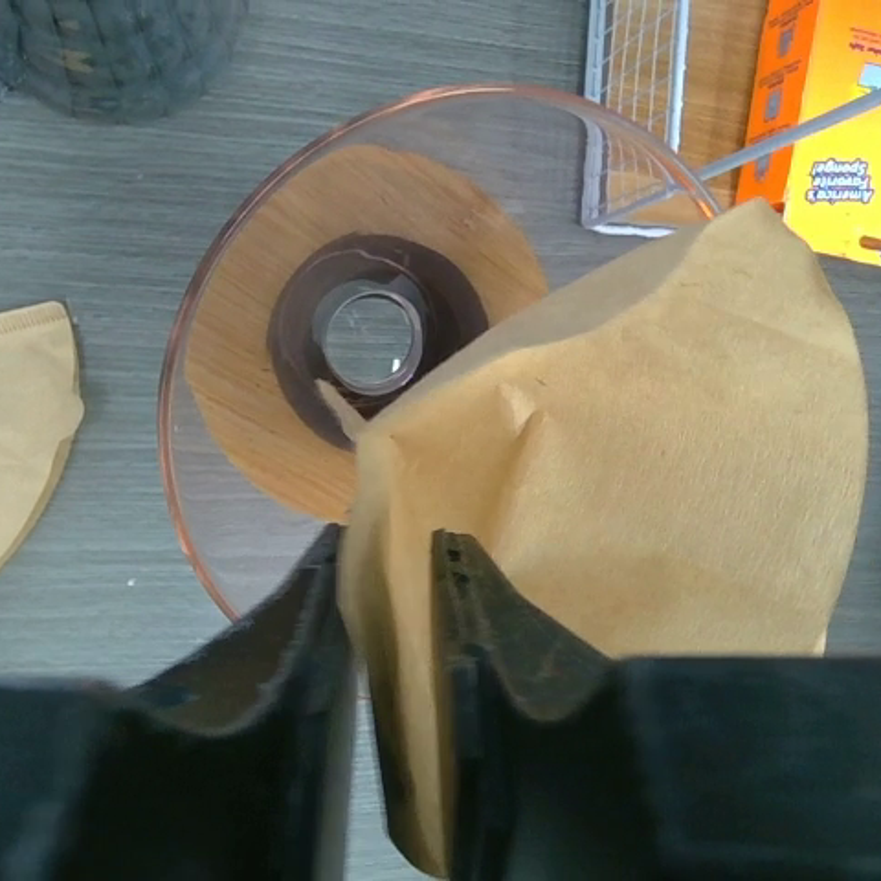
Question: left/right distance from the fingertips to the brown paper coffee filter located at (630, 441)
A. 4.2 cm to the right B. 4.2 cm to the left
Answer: A

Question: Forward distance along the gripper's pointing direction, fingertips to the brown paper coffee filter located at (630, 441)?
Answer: 1.0 cm

